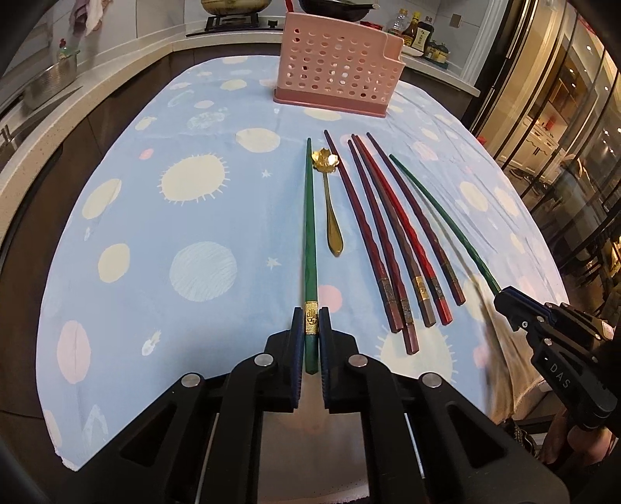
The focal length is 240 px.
> Give the depth of the pink perforated utensil basket at (337, 62) relative to the camera. Roughly is fine.
250 mm
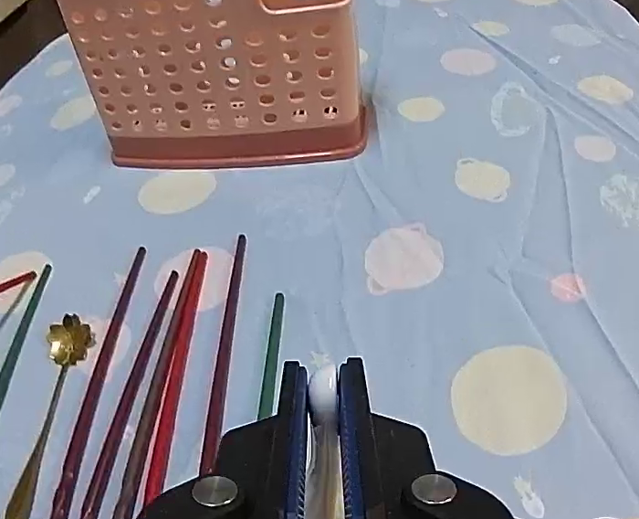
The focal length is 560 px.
> Give the depth of the spot at (323, 186) relative to the camera. Roughly is fine.
342 mm
